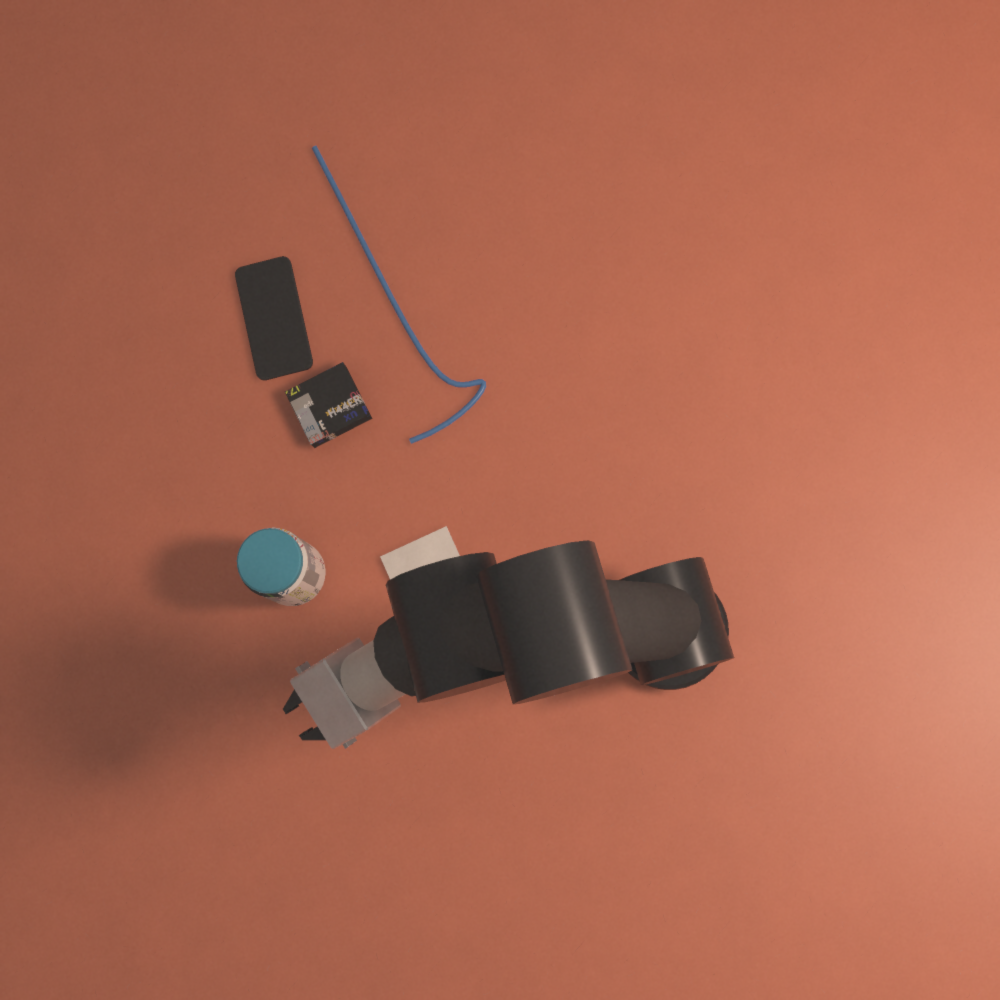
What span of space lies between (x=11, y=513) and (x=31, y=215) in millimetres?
368

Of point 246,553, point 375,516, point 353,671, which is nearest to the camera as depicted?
point 353,671

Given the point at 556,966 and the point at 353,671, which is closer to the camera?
the point at 353,671

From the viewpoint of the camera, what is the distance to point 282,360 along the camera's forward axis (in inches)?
73.45

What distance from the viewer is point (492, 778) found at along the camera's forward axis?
177.8 centimetres

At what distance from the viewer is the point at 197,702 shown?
1.82m

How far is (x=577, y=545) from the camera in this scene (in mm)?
1256

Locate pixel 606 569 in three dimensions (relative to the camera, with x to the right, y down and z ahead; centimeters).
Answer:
(12.2, 7.9, 180.4)

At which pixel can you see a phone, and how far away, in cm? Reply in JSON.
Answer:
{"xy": [273, 318], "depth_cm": 187.5}

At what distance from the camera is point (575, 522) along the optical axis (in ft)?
5.96

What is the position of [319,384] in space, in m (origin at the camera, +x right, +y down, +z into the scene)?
(-0.210, -0.134, 1.840)

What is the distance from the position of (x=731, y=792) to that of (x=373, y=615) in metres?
0.45

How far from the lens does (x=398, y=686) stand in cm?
140.7

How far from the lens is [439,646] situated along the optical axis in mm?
1345

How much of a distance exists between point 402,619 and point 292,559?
0.36 metres

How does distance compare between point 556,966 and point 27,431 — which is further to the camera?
point 27,431

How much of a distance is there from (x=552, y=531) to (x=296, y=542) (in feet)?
0.98

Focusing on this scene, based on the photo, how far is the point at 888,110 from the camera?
186.2cm

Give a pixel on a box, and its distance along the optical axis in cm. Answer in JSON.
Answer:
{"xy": [328, 405], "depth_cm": 183.5}
